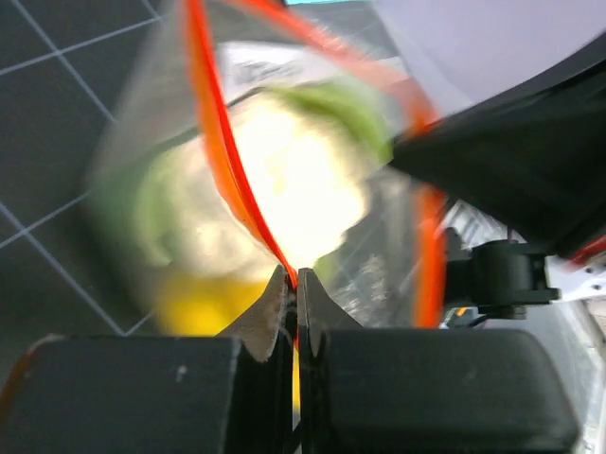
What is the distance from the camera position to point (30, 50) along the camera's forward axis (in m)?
0.296

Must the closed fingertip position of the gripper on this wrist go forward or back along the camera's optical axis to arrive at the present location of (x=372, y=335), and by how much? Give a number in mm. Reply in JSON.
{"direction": "back", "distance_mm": 115}

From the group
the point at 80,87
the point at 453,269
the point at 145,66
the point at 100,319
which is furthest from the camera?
the point at 453,269

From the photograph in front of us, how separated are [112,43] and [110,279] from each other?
21.3cm

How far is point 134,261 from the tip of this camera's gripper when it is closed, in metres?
0.212

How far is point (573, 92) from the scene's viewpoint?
0.437 feet

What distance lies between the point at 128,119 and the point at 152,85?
0.045 m

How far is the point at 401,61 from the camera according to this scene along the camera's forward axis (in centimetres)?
58.9

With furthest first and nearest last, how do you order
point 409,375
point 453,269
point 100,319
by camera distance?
1. point 453,269
2. point 100,319
3. point 409,375

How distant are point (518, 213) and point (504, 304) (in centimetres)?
29.9

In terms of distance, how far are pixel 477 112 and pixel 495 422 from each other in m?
0.150

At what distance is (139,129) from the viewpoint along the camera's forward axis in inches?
13.12

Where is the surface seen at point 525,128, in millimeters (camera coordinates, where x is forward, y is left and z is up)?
(135, -81, 37)

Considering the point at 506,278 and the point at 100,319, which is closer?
the point at 100,319

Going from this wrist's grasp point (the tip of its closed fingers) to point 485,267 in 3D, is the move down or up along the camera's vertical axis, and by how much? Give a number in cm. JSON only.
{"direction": "down", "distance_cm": 2.6}

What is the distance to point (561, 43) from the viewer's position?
0.507 m

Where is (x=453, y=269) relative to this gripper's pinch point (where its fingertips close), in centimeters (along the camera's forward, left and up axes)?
(32.5, -19.4, -3.3)

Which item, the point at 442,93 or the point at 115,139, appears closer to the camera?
the point at 115,139

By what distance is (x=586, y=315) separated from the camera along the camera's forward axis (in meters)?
0.805

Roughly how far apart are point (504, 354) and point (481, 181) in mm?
135

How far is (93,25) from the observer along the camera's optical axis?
328mm

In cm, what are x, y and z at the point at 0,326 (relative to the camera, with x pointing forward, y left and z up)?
(25.3, 20.8, -6.7)

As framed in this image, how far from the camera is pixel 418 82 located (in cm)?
60.4

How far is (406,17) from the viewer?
607 millimetres

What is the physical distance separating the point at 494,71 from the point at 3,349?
2.248 feet

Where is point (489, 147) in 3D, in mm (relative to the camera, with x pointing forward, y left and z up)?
(143, -72, 32)
